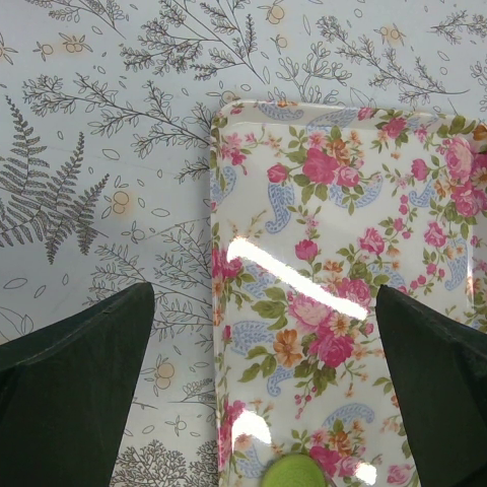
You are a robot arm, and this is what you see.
* **the floral tray located at (x=339, y=202) forward separation from the jaw tips along the approach axis:** 11.8 centimetres.
* **the floral tray located at (x=339, y=202) left/right from fingers:** 4.9 centimetres to the right.
* **fingertips → the green disc located at (x=293, y=471):** 17.2 centimetres.
